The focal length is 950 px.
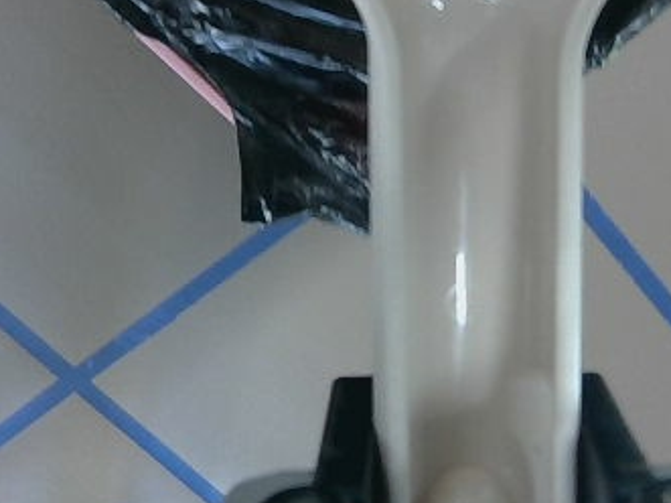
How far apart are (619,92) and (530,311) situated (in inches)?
10.68

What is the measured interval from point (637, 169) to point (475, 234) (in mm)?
284

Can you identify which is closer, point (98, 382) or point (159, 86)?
point (159, 86)

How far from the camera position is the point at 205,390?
0.457m

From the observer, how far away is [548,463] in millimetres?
141

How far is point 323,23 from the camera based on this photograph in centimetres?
26.4

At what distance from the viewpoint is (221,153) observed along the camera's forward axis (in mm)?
403

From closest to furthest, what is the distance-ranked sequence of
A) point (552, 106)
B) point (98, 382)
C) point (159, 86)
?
point (552, 106)
point (159, 86)
point (98, 382)

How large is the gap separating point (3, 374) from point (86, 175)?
11.1 centimetres

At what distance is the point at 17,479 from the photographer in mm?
482

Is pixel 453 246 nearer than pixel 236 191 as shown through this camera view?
Yes

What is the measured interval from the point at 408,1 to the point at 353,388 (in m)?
0.061

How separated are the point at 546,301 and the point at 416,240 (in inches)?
0.84

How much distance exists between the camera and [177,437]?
0.470 metres

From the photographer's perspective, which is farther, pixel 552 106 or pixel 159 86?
pixel 159 86

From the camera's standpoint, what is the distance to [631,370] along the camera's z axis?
447mm

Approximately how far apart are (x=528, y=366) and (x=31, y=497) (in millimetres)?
403

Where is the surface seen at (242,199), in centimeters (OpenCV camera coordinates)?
(-2.8, -1.6, 29.3)

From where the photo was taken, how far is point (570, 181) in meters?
0.139

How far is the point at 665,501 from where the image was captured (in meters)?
0.111

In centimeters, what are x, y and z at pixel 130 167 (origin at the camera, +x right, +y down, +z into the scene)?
(-8.6, -3.6, 40.7)

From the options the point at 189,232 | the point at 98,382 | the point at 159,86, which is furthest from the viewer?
the point at 98,382

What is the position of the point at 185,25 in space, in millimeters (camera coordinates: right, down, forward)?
(-43, -65, 273)
